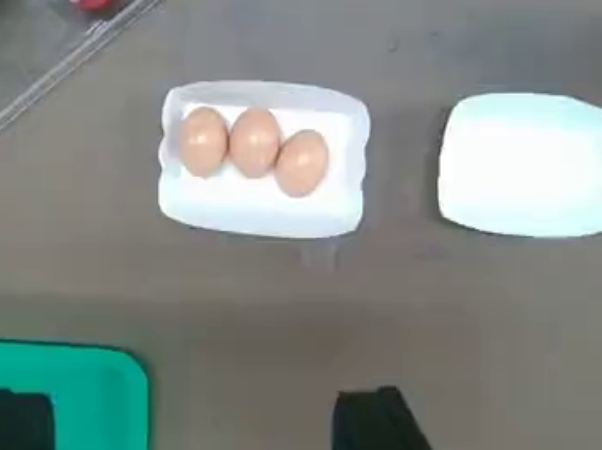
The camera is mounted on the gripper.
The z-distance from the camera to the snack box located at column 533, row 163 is 22 inches.
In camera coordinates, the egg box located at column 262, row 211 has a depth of 22 inches.
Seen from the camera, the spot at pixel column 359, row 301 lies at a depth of 24 inches.
